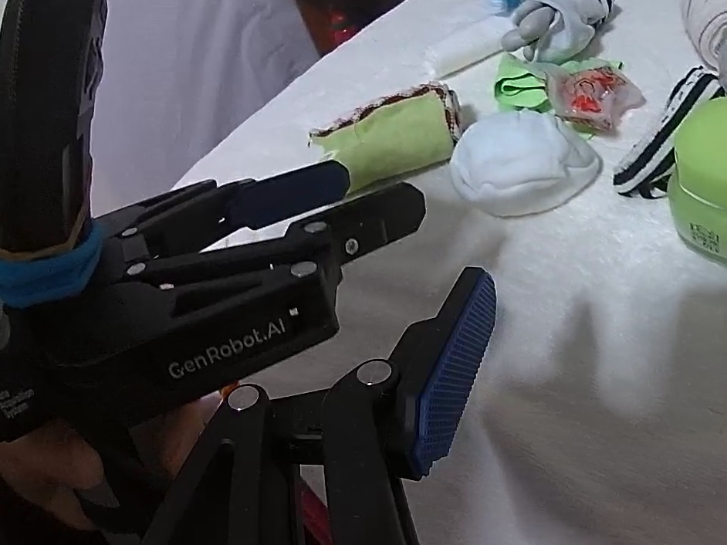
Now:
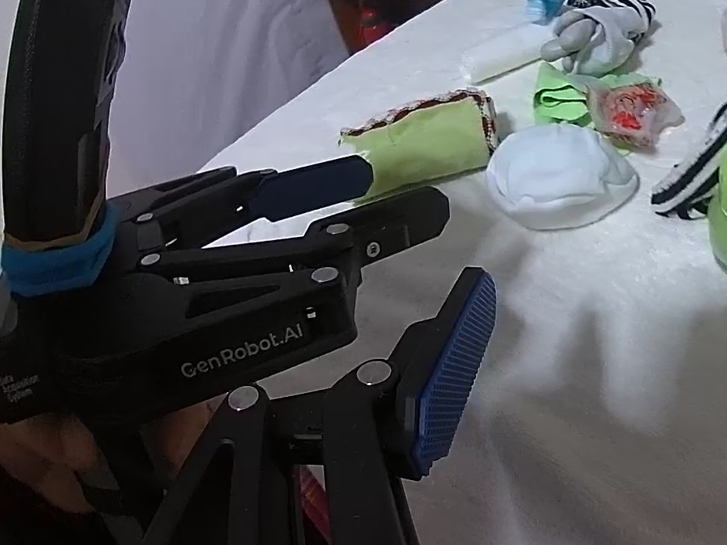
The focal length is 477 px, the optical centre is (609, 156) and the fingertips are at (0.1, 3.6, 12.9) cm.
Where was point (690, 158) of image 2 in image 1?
[647, 137]
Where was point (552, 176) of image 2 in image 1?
[512, 162]
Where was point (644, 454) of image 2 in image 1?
[621, 437]
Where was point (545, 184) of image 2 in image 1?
[504, 171]
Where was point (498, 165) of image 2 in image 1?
[460, 155]
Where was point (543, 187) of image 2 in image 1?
[502, 173]
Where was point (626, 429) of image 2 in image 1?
[612, 417]
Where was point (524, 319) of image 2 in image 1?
[502, 311]
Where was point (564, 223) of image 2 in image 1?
[527, 209]
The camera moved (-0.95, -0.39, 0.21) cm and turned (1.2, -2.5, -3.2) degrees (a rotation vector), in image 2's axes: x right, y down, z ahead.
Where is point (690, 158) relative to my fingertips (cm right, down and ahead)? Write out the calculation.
Same point in image 1: (647, 137)
Lens distortion: small
With the camera's turn undone = (647, 137) rotated by (-1.2, 2.5, 3.2) degrees = (669, 150)
Parallax in x = 669 - 690 = -21 px
Pixels from centre = 669 - 609 = 60 px
Depth = (focal length × move right - pixels from centre × move ahead) / parallax = (477 × (-0.95) - 60 × 0.21) / (-21) = (-453.15 - 12.6) / (-21) = -465.75 / (-21) = 22.2 cm
Right of the camera = (x - centre x) × depth / focal length = (690 - 609) × 22.2 / 477 = 3.8 cm
Down from the camera = (y - centre y) × depth / focal length = (158 - 156) × 22.2 / 477 = 0.1 cm
From the fingertips = (right, down, depth) - fingertips = (3.8, 0.1, 22.2) - (0.1, 3.6, 12.9) = (3.7, -3.5, 9.3) cm
Between the fingers? no
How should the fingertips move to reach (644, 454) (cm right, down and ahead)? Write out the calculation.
Same point in image 1: (621, 437)
Lens distortion: too large to triangulate
Depth ≈ 15.4 cm
Right of the camera ≈ 1.3 cm
Down from the camera ≈ 11.2 cm
From the fingertips = (right, down, depth) - fingertips = (1.3, 11.2, 15.4) - (0.1, 3.6, 12.9) = (1.2, 7.6, 2.5) cm
Between the fingers? no
